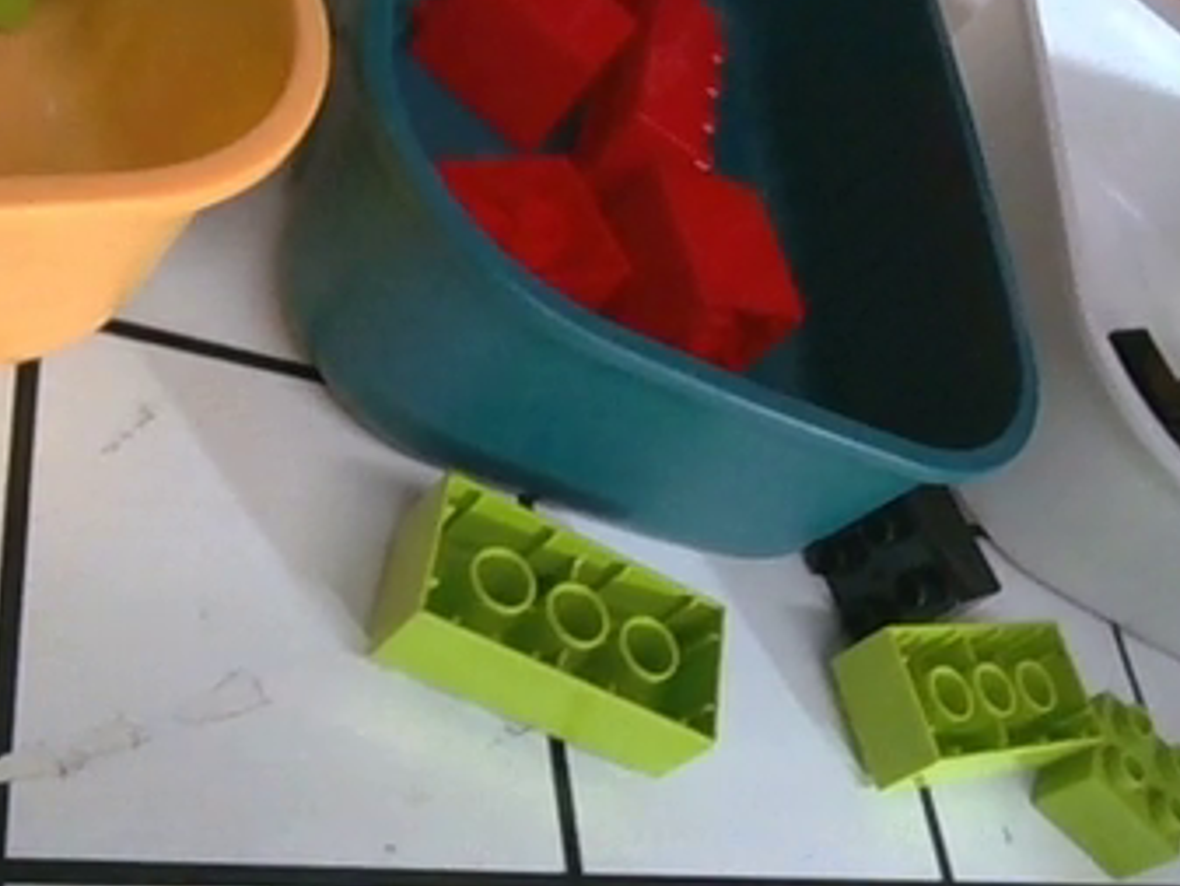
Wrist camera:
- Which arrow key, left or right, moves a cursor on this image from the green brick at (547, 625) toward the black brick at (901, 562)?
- right
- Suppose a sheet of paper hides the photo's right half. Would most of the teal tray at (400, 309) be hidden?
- no
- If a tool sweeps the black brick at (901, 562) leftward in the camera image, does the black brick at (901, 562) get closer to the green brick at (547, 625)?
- yes
